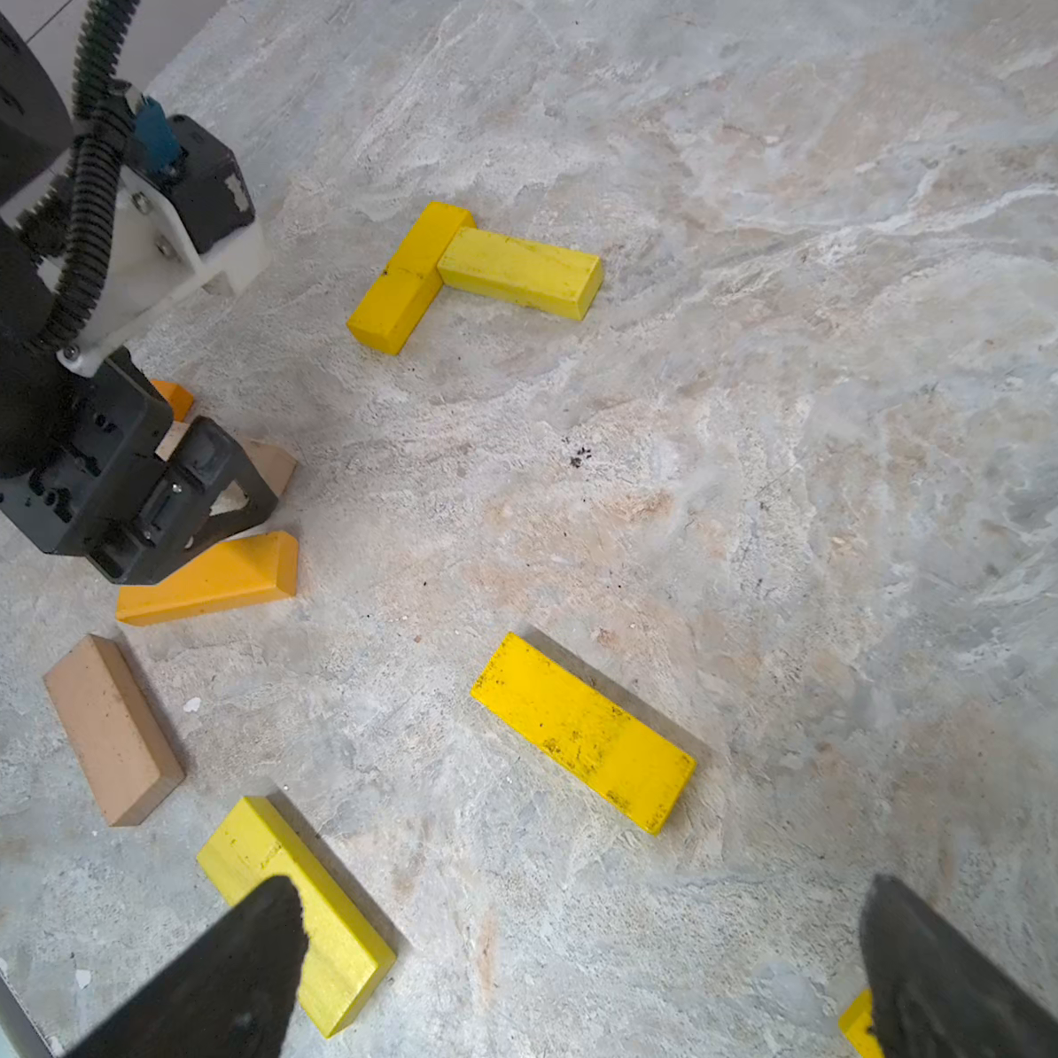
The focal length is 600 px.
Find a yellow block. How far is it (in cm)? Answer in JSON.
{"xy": [582, 731], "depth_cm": 23.5}
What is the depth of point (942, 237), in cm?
29.1
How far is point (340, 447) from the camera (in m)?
0.33
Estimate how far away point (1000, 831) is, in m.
0.21
